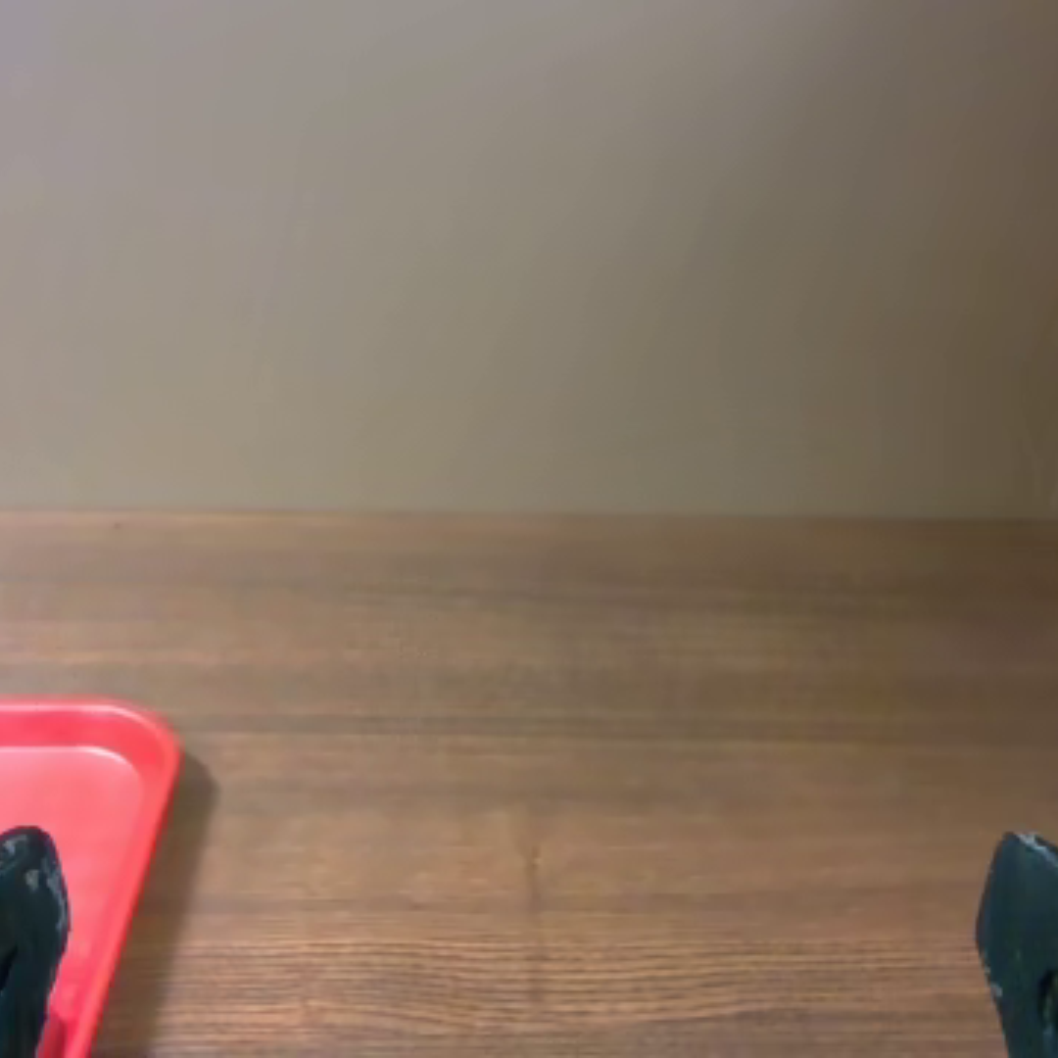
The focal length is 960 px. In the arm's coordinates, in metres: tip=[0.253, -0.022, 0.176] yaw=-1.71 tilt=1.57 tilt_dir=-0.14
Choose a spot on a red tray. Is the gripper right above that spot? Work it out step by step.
Red tray: pixel (4, 768)
Spot straight below the gripper: below the image
Gap right in the image ≈ -0.192 m
Gap up in the image ≈ 0.226 m
Image right, in the arm's axes = (cos(yaw), sin(yaw)) = (cos(-1.71), sin(-1.71)) = (-0.139, -0.990)
Image up, in the arm's axes = (-sin(yaw), cos(yaw)) = (0.990, -0.139)
Move = gap right · image right + gap up · image up = -0.192 · (-0.139, -0.990) + 0.226 · (0.990, -0.139) = (0.250, 0.159) m
New position = tip + move = (0.253, -0.022) + (0.250, 0.159) = (0.503, 0.137) m
Length of the move = √(0.250² + 0.159²) = 0.296 m
Lined up (within 0.02 m)? 0.296 ≥ 0.02, so no
